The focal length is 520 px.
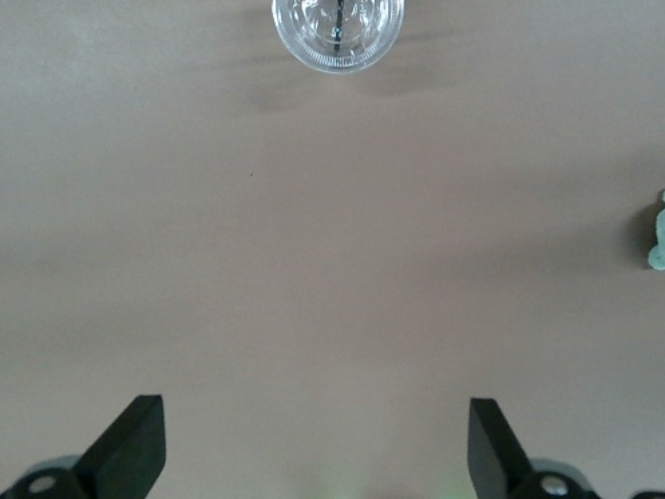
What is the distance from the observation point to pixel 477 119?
0.540 meters

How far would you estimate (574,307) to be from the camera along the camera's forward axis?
1.988 feet

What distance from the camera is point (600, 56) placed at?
1.696ft

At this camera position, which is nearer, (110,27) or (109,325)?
(110,27)

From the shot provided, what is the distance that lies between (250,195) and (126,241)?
0.151 meters

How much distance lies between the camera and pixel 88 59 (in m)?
0.529

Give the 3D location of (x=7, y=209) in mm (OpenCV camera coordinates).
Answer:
(-358, -45, 581)

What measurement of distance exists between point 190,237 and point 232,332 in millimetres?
124

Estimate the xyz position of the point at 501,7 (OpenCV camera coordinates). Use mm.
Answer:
(171, -246, 504)

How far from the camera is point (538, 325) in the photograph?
2.015 ft

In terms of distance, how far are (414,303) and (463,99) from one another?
0.776 ft

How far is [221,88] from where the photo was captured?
0.535 meters

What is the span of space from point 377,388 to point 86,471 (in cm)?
55.0

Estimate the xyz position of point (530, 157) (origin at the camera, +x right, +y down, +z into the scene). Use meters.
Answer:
(0.216, -0.101, 0.551)

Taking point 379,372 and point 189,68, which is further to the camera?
point 379,372

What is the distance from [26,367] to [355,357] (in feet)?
1.297

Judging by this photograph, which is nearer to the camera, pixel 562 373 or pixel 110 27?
pixel 110 27

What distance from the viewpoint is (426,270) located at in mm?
594

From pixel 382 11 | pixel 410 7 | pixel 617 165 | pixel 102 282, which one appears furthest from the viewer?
pixel 102 282

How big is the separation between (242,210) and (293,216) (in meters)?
0.056

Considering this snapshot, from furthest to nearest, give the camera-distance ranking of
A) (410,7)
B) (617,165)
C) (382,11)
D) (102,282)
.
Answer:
1. (102,282)
2. (617,165)
3. (410,7)
4. (382,11)

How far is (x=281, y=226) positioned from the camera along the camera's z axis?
1.907 ft

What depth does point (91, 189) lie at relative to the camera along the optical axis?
1.877 ft
